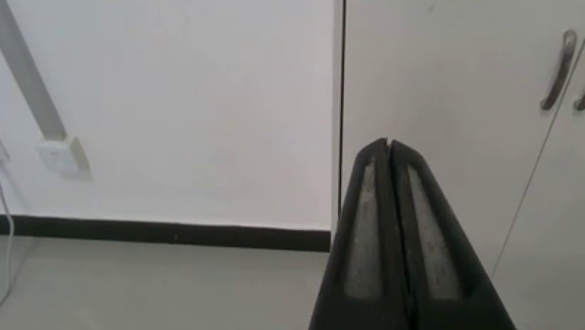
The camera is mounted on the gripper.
the surface at [277, 236] depth (from camera): 0.936 meters
3D dist the surface at [277, 236] to the surface at [187, 299]: 0.200 meters
the surface at [492, 255] vs the surface at [187, 299] nearer camera: the surface at [492, 255]
the surface at [117, 292] depth estimate: 0.919 meters
the surface at [542, 319] depth: 0.660 meters
the surface at [60, 267] z-depth: 0.968 meters
